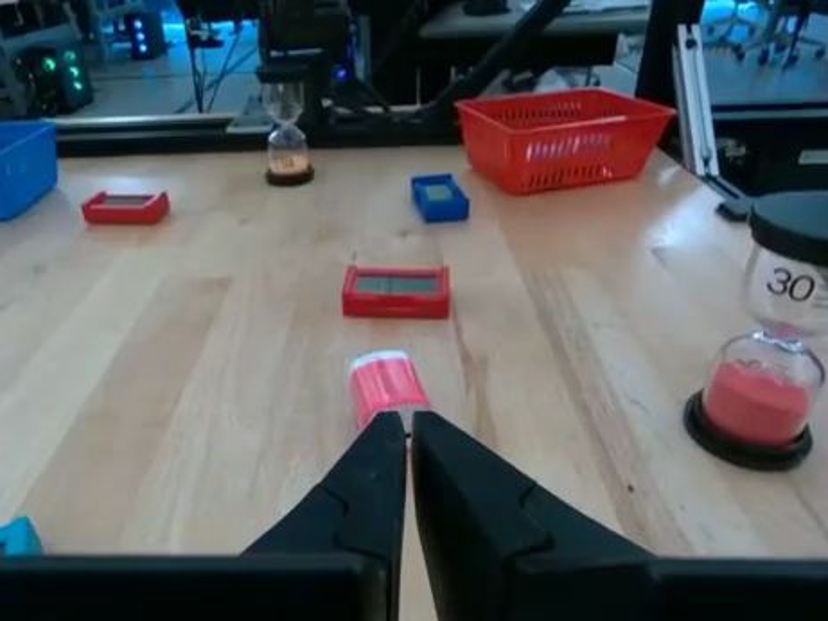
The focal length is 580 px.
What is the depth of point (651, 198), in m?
0.467
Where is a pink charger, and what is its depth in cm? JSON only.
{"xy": [385, 377], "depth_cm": 24.6}
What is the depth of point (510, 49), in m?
0.560
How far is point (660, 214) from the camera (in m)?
0.440
